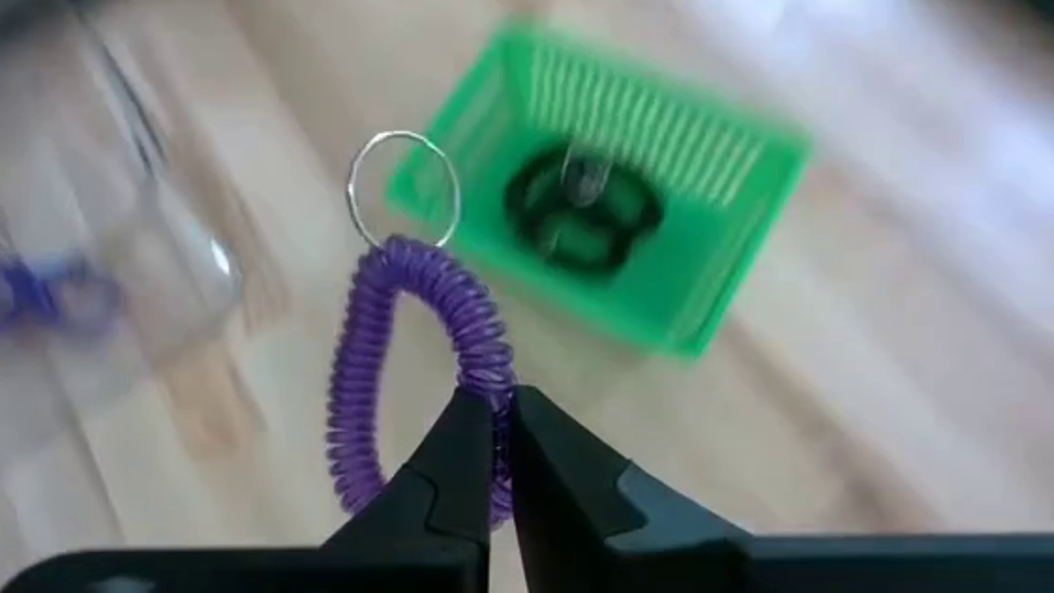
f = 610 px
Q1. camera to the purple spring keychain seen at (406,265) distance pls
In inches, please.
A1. 4.4 in

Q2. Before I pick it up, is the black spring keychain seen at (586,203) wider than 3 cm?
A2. yes

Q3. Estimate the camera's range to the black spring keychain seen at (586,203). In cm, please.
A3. 30.6 cm

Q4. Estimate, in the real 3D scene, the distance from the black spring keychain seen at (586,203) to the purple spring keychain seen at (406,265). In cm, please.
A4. 21.5 cm

